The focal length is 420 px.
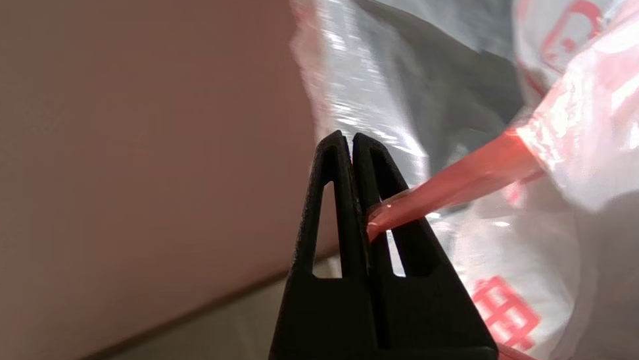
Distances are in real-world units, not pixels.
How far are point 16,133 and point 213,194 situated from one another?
297mm

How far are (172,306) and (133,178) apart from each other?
0.244 meters

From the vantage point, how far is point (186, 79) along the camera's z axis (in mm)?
658

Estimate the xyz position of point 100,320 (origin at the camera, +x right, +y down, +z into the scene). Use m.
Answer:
(-0.363, 0.232, 0.705)

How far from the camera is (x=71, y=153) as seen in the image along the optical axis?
61.0 centimetres

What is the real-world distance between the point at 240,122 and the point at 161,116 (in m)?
0.127

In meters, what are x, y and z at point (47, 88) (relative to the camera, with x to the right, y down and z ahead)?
(-0.375, -0.126, 0.574)

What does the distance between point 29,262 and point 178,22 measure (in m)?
0.420

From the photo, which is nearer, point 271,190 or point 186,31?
point 186,31

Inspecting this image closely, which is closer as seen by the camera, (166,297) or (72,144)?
(72,144)

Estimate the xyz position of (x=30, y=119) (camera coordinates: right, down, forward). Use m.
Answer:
(-0.399, -0.084, 0.575)

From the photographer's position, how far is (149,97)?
0.641 metres

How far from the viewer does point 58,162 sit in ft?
1.988

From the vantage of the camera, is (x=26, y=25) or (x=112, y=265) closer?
(x=26, y=25)

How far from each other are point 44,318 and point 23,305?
1.51 inches

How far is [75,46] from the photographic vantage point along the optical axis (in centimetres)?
57.5

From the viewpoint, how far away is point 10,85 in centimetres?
55.3

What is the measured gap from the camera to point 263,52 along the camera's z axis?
0.699 meters

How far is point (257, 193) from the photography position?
768 mm

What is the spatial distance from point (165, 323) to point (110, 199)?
0.246 meters

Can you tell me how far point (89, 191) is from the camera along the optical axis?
64.1cm
